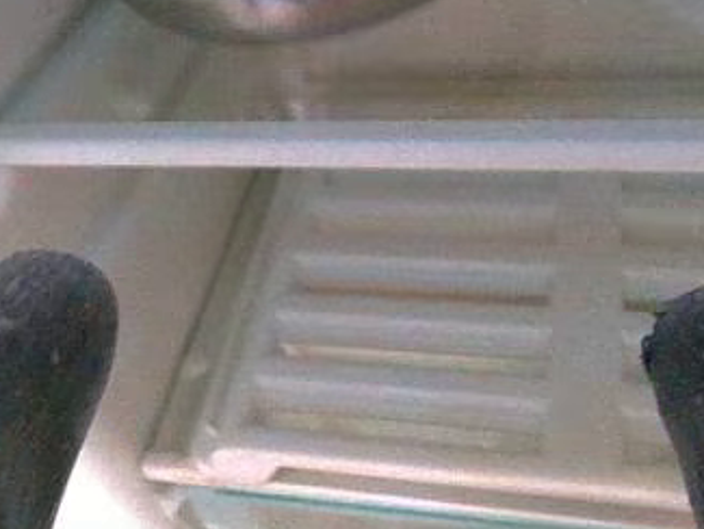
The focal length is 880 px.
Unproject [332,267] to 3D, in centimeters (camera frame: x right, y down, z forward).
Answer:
(-1.0, 0.1, 40.1)

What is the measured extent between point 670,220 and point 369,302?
0.135 m

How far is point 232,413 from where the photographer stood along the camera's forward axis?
355mm

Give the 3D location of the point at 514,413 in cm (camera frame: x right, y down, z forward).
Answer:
(6.0, 5.6, 33.0)

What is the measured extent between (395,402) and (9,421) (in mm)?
280

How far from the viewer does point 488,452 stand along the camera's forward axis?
12.64 inches

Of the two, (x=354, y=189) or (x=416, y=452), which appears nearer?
(x=416, y=452)

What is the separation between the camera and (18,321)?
0.256ft

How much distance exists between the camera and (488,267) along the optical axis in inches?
15.00

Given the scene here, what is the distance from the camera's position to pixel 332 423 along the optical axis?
345mm

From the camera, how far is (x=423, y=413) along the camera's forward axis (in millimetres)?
339

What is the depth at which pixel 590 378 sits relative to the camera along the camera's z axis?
1.097 ft

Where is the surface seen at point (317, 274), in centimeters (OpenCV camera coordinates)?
(-1.7, 0.4, 40.0)

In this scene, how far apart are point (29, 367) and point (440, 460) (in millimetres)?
263

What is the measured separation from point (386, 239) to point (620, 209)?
105 mm

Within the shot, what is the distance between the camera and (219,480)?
343mm

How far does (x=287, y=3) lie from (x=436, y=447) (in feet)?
0.575

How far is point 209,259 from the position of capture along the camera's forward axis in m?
0.412
